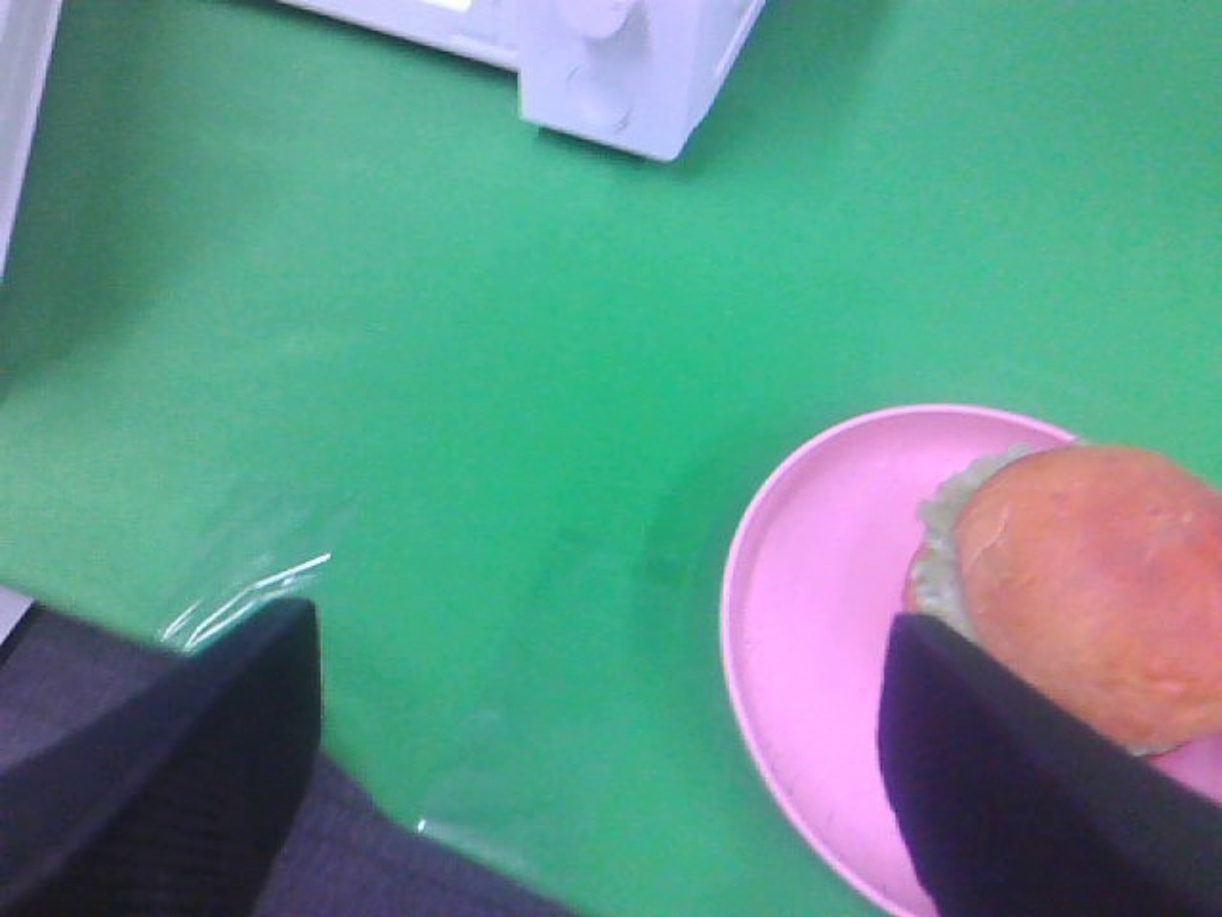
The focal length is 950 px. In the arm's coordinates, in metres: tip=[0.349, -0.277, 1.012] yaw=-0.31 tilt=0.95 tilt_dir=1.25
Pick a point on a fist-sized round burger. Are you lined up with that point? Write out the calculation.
Fist-sized round burger: pixel (1089, 583)
Where the gripper would land if lowered vertically: below the image
Gap right in the image ≈ 0.160 m
Gap up in the image ≈ 0.086 m
Image right, in the arm's axes = (cos(yaw), sin(yaw)) = (cos(-0.31), sin(-0.31)) = (0.952, -0.305)
Image up, in the arm's axes = (-sin(yaw), cos(yaw)) = (0.305, 0.952)
Move = gap right × image right + gap up × image up = 0.160 × (0.952, -0.305) + 0.086 × (0.305, 0.952) = (0.179, 0.033) m
New position = tip + move = (0.349, -0.277) + (0.179, 0.033) = (0.528, -0.244) m
Distance to move = √(0.179² + 0.033²) = 0.182 m
Lined up (within 0.02 m)? 0.182 ≥ 0.02, so no
